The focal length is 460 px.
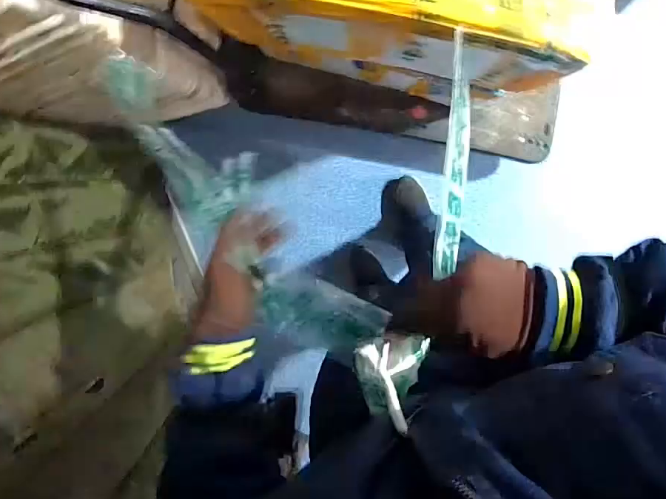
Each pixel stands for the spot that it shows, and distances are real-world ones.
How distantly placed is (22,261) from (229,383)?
577 millimetres

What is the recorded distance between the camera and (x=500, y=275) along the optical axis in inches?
12.80

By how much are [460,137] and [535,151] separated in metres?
0.79

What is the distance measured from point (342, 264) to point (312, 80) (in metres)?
0.53

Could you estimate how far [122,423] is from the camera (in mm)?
775

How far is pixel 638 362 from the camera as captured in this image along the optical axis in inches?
8.27

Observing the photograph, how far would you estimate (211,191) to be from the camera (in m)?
0.45

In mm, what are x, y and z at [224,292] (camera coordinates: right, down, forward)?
(-107, 43, 442)

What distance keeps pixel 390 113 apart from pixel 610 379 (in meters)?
1.07

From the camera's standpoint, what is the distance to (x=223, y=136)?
1247mm

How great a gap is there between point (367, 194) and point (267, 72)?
1.473ft

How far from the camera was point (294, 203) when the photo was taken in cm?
133.7

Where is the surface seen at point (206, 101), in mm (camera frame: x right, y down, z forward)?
(-310, -364, 1050)

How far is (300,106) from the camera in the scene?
3.943 ft

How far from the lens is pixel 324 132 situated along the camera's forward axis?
1.27 meters

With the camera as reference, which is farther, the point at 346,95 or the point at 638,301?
the point at 346,95

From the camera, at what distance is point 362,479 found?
22.7 centimetres

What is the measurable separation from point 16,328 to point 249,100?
82.2 centimetres

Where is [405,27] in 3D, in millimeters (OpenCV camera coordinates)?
(94, -279, 522)
